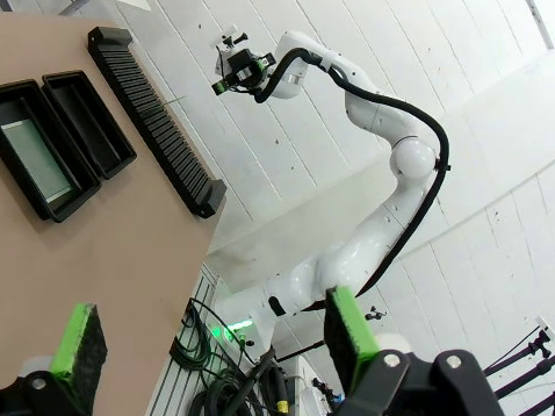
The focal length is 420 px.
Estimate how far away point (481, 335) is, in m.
2.050
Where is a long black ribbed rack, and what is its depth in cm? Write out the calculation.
Position in the image: (201, 192)
Endpoints: (99, 28), (215, 212)
Size in pixels = sqrt((215 - 99)^2 + (212 - 28)^2) = 218 px
True size: about 46.1 cm
Depth = focal length * true size / size in pixels = 420 * 46.1 / 218 = 88.8 cm
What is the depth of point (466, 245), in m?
1.950
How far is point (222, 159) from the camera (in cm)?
207.8
